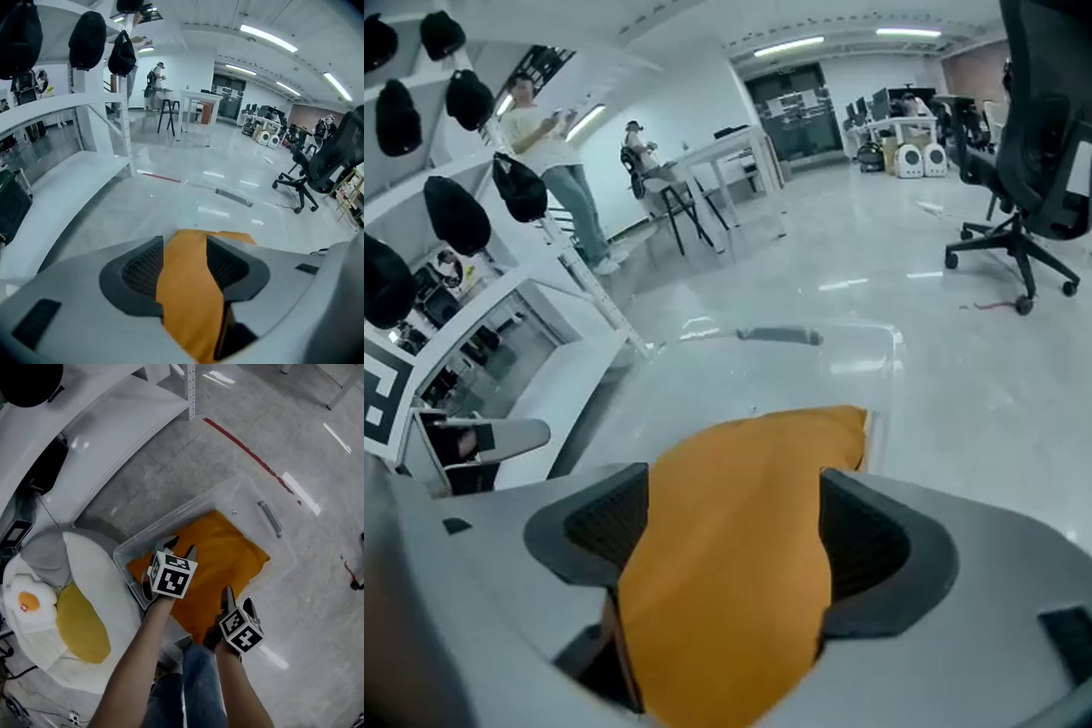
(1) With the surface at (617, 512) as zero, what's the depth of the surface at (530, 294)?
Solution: about 85.9 cm
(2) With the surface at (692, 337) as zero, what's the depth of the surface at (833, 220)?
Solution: about 36.8 cm
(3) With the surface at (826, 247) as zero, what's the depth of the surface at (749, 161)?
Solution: about 147.1 cm
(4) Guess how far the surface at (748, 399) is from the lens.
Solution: about 64.4 cm
